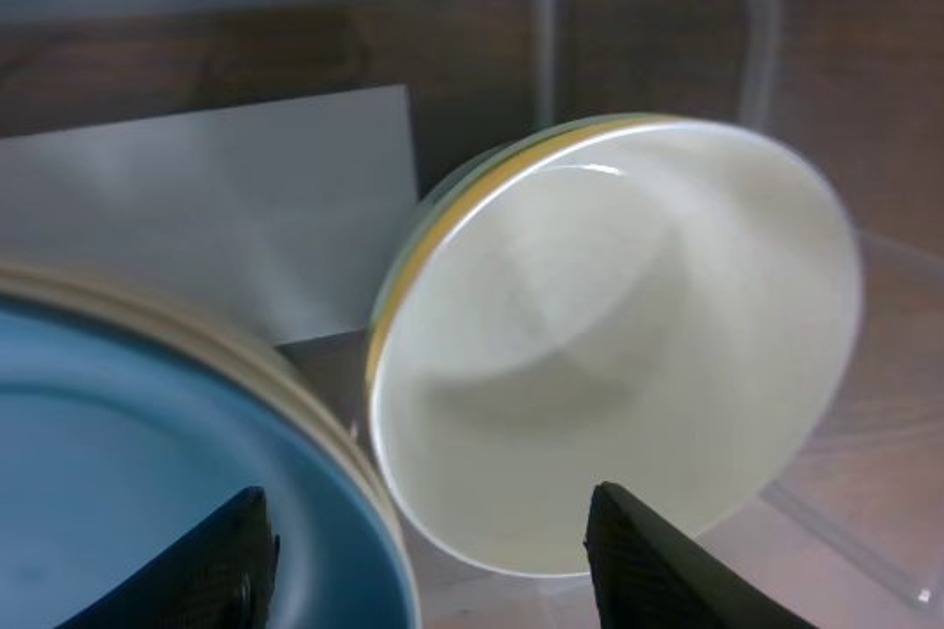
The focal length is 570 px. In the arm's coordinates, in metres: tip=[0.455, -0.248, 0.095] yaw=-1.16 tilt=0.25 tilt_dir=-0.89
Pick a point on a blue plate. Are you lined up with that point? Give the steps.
Blue plate: at (66, 443)
Where the gripper would land: (390, 392)
Offset right in the image ≈ -0.083 m
Offset up in the image ≈ -0.024 m
Image right, in the arm's axes = (cos(yaw), sin(yaw)) = (cos(-1.16), sin(-1.16)) = (0.399, -0.917)
Image up, in the arm's axes = (-sin(yaw), cos(yaw)) = (0.917, 0.399)
Move = offset right × image right + offset up × image up = -0.083 × (0.399, -0.917) + (-0.024) × (0.917, 0.399) = (-0.055, 0.067) m
Target = tip + move = (0.455, -0.248) + (-0.055, 0.067) = (0.400, -0.181) m
Distance to move = √((-0.055)² + 0.067²) = 0.087 m
Lined up (within 0.02 m)? 0.087 ≥ 0.02, so no
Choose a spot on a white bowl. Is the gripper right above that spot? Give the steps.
White bowl: at (656, 203)
Where the gripper would land: (390, 392)
Offset right in the image ≈ 0.081 m
Offset up in the image ≈ 0.034 m
Image right, in the arm's axes = (cos(yaw), sin(yaw)) = (cos(-1.16), sin(-1.16)) = (0.399, -0.917)
Image up, in the arm's axes = (-sin(yaw), cos(yaw)) = (0.917, 0.399)
Move = offset right × image right + offset up × image up = 0.081 × (0.399, -0.917) + 0.034 × (0.917, 0.399) = (0.063, -0.061) m
Target = tip + move = (0.455, -0.248) + (0.063, -0.061) = (0.518, -0.309) m
Distance to move = √(0.063² + (-0.061)²) = 0.088 m
Lined up (within 0.02 m)? 0.088 ≥ 0.02, so no
